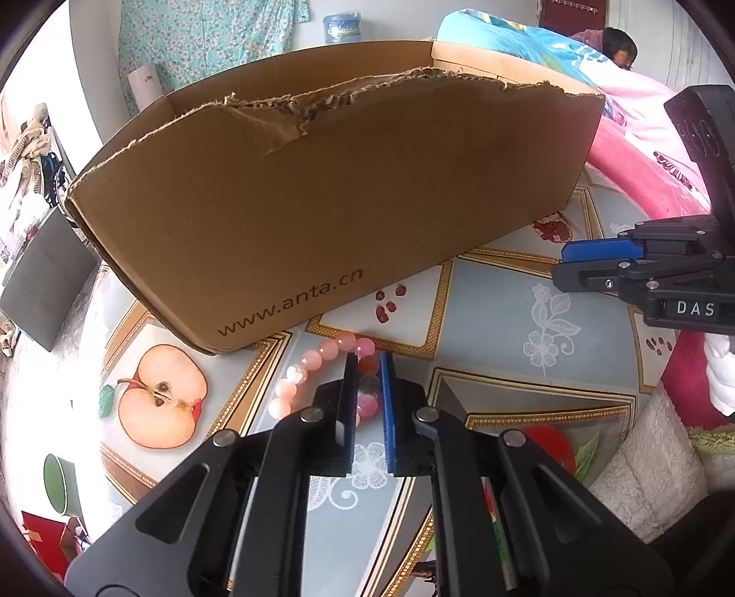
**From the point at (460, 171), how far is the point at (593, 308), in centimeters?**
12.8 centimeters

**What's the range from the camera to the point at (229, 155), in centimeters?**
6.7 centimeters

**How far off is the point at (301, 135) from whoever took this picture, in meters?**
0.072 meters

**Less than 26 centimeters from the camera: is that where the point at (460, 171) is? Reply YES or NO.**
YES

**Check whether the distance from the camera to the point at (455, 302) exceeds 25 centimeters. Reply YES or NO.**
NO

